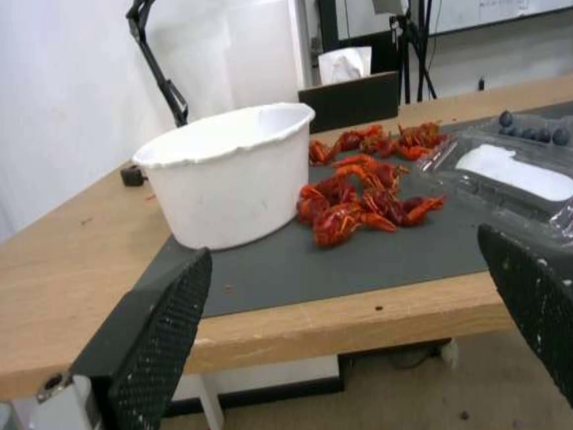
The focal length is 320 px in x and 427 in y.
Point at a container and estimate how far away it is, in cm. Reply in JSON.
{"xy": [227, 173], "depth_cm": 33.4}
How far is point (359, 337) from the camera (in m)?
0.254
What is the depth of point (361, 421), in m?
1.072
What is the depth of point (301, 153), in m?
0.386
